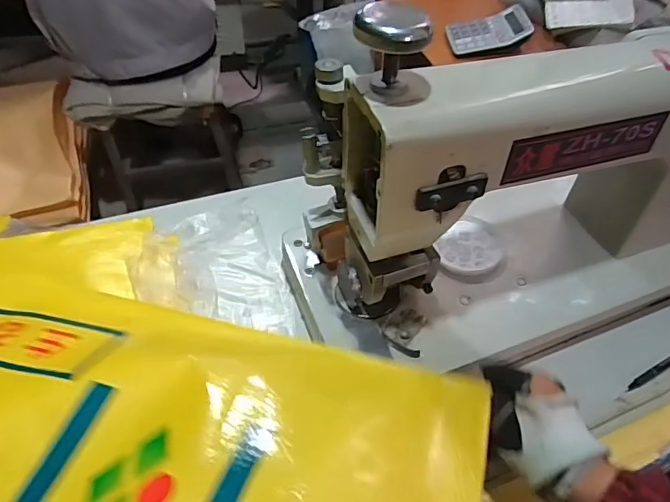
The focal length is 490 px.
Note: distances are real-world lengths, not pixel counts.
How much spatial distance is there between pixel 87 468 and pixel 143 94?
3.813 ft

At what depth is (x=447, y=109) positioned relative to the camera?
1.116 ft

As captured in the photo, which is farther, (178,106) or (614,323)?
(178,106)

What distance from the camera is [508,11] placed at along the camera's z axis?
1029 mm

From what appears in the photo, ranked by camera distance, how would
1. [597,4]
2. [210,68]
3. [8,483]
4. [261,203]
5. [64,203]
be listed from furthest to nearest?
1. [210,68]
2. [64,203]
3. [597,4]
4. [261,203]
5. [8,483]

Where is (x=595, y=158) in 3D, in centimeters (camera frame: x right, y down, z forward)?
(22.8, -8.1, 40.1)

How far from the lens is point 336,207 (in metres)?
0.518

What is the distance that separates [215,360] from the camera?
0.401 m

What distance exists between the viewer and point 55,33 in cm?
123.0

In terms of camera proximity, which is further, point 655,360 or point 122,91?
point 122,91

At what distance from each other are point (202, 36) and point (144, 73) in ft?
0.585

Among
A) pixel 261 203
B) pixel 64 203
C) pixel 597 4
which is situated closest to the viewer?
pixel 261 203

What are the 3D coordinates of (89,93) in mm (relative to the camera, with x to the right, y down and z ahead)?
(-607, -399, 1340)

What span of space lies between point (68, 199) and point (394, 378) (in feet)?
3.580

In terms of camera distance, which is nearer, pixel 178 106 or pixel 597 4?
pixel 597 4

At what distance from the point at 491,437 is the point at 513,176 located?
8.23 inches

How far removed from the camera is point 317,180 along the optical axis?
1.575 feet

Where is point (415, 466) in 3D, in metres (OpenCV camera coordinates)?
(0.057, 0.149, 0.334)

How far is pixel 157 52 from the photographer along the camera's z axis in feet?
4.286

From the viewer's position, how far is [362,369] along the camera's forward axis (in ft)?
1.303

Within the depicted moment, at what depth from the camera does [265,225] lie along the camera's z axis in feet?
2.214

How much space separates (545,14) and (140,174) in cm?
114.9

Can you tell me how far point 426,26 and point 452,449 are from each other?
29.2 centimetres
